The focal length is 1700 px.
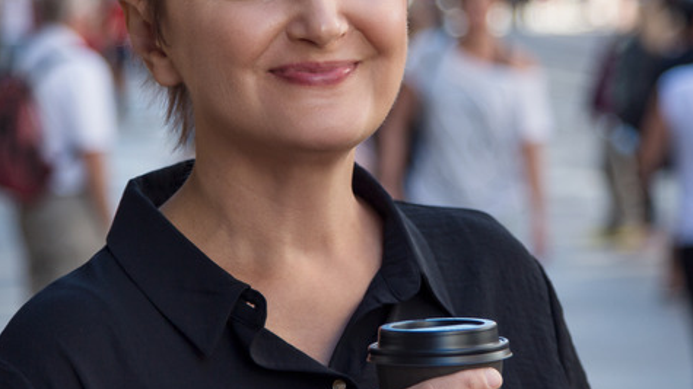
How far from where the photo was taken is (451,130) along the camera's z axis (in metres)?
7.84

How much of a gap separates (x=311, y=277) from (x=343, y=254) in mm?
61

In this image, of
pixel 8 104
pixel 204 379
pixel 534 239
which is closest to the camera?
pixel 204 379

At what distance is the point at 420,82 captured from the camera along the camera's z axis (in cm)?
810

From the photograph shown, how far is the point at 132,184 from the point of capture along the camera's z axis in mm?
1982

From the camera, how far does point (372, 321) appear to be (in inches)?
74.3

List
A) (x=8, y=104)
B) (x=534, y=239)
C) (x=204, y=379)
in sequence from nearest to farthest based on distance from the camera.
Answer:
(x=204, y=379) → (x=8, y=104) → (x=534, y=239)

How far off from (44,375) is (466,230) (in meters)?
0.59

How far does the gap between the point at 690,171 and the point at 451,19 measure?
25663 millimetres

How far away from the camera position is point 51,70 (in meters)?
7.64

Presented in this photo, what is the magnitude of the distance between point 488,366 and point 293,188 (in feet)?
1.34

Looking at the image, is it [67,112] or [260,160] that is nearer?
[260,160]

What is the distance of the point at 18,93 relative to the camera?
755 centimetres

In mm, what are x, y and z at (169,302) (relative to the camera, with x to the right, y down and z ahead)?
(-186, 114, 1789)

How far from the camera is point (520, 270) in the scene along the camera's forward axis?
2056mm

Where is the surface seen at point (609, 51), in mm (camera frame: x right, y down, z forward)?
(2149, -1170, 13827)

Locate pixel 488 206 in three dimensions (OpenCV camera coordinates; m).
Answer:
(0.65, 0.05, 7.80)

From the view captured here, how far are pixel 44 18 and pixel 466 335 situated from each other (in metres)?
6.84

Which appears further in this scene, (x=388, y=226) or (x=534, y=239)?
(x=534, y=239)

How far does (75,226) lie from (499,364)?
6.02 m

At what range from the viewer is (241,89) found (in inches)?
71.8

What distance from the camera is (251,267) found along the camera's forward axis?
190 cm
